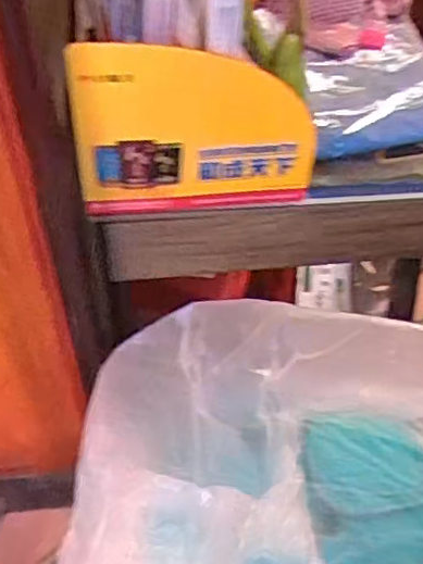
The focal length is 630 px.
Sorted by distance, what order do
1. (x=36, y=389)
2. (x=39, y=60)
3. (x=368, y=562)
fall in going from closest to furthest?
1. (x=368, y=562)
2. (x=39, y=60)
3. (x=36, y=389)

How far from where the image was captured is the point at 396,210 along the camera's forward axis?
92.1cm

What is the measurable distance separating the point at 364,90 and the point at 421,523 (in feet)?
2.179

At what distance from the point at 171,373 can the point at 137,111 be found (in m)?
0.317

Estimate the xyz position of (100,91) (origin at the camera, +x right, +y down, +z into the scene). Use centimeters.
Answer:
(-12.8, -21.8, 73.8)

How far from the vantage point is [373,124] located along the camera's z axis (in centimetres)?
95.5

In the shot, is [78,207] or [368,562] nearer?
[368,562]

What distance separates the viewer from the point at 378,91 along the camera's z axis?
39.96 inches

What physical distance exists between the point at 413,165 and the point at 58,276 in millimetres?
546

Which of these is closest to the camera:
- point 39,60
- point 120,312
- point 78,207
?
point 39,60

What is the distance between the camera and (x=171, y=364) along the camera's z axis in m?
0.709

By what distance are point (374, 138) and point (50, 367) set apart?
0.649 meters

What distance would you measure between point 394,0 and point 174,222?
666mm

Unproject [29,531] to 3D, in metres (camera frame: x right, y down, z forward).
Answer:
(-0.376, 0.517, 1.276)

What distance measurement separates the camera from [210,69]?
2.370 feet

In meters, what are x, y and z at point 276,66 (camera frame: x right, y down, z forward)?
(0.086, -0.285, 0.864)

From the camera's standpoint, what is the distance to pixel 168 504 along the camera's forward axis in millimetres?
502

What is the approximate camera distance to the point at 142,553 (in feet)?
1.518

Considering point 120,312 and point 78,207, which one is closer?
point 78,207

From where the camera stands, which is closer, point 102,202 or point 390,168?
point 102,202

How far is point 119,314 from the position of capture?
101.4 cm

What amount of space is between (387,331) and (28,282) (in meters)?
0.608

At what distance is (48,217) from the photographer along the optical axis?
0.861m
